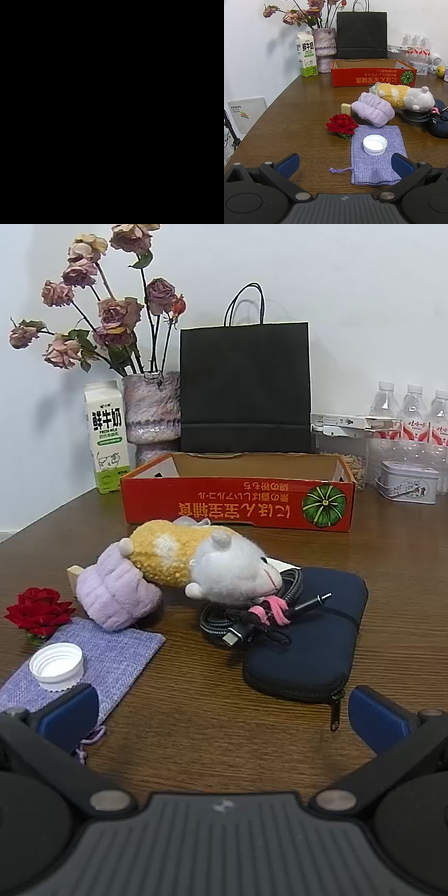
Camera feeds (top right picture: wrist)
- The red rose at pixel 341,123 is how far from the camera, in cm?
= 26.9
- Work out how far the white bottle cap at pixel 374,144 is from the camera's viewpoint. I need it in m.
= 0.230
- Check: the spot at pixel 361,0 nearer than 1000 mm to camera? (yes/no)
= Yes.
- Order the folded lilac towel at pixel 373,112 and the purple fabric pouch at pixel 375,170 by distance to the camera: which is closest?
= purple fabric pouch
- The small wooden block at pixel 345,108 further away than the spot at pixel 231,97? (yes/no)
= No.
